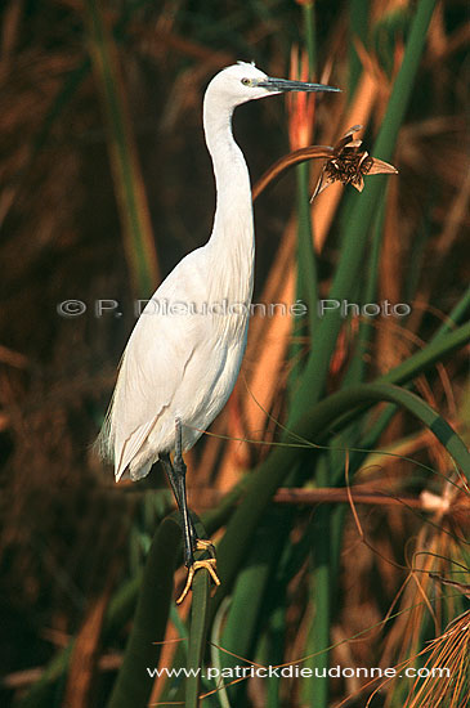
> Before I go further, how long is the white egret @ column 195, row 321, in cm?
Best guess, 54.0 centimetres.
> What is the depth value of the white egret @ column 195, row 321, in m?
Maybe 1.183 metres.
